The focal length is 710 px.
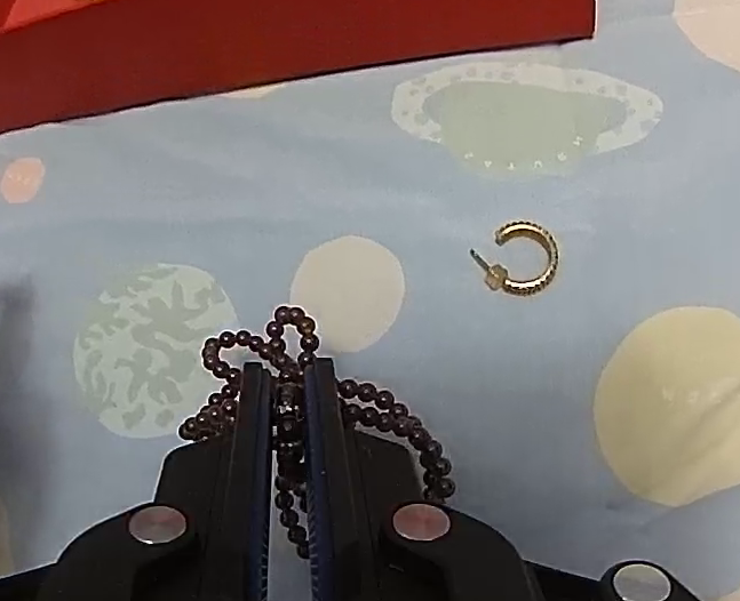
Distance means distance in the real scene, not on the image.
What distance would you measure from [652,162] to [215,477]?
0.135 meters

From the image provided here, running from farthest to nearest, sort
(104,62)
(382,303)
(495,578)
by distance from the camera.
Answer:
(104,62) > (382,303) > (495,578)

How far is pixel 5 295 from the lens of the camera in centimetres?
20.7

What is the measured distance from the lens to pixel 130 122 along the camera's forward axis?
0.218m

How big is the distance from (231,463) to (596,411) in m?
0.091

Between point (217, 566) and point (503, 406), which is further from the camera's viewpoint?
point (503, 406)

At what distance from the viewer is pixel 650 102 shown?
17.5 centimetres

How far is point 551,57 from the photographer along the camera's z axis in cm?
18.8

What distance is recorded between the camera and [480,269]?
0.563 feet

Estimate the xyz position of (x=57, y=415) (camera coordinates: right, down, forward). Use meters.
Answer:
(-0.087, 0.034, 0.185)

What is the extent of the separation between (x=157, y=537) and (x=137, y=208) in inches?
5.92

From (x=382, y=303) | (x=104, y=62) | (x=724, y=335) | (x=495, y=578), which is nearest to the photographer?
(x=495, y=578)

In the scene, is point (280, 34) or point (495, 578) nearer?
point (495, 578)

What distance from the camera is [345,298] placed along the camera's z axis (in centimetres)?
17.7

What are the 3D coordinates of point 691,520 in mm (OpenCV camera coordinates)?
(69, 48, 136)

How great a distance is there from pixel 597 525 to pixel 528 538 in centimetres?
1.5

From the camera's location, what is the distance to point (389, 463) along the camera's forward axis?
94 mm

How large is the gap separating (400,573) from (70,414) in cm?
14.0

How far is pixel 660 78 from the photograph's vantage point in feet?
0.580

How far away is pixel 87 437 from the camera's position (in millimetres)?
180

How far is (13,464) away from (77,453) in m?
0.024

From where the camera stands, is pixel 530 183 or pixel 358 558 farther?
pixel 530 183

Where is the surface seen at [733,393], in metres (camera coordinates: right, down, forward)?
(0.081, 0.022, 0.143)
